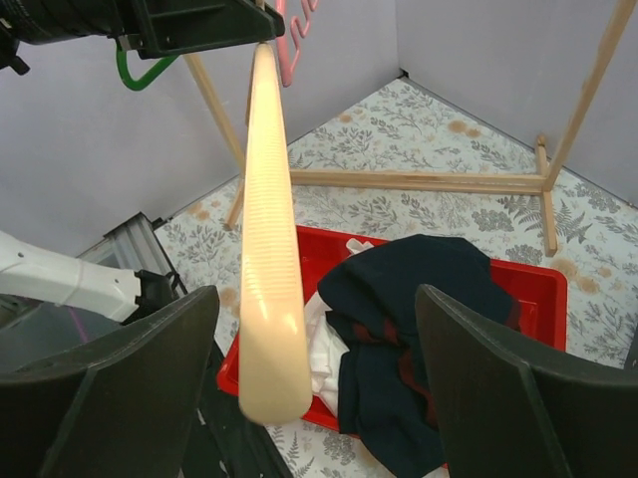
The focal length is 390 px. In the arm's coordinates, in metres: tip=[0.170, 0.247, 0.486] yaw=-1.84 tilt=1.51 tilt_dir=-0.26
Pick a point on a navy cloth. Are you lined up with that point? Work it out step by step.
Navy cloth: at (386, 403)
Going straight down, the gripper lands at: (382, 448)
Error right in the picture ≈ 0.008 m
Error up in the picture ≈ 0.045 m
Picture right, in the arm's axes = (cos(yaw), sin(yaw)) = (cos(-1.84), sin(-1.84)) = (-0.266, -0.964)
Picture up, in the arm's axes = (-sin(yaw), cos(yaw)) = (0.964, -0.266)
Move = error right · picture right + error up · picture up = 0.008 · (-0.266, -0.964) + 0.045 · (0.964, -0.266) = (0.041, -0.020) m
Target = tip + move = (0.170, 0.247) + (0.041, -0.020) = (0.211, 0.227) m
Length of the move = √(0.041² + (-0.020)²) = 0.046 m
Lined up (within 0.02 m)? 0.046 ≥ 0.02, so no
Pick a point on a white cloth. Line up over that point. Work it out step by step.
White cloth: at (326, 348)
Going straight down, the gripper lands at: (382, 448)
Error right in the picture ≈ -0.070 m
Error up in the picture ≈ 0.137 m
Picture right, in the arm's axes = (cos(yaw), sin(yaw)) = (cos(-1.84), sin(-1.84)) = (-0.266, -0.964)
Picture up, in the arm's axes = (-sin(yaw), cos(yaw)) = (0.964, -0.266)
Move = error right · picture right + error up · picture up = -0.070 · (-0.266, -0.964) + 0.137 · (0.964, -0.266) = (0.151, 0.031) m
Target = tip + move = (0.170, 0.247) + (0.151, 0.031) = (0.321, 0.278) m
Length of the move = √(0.151² + 0.031²) = 0.154 m
Lined up to begin with (within 0.02 m)? 0.154 ≥ 0.02, so no
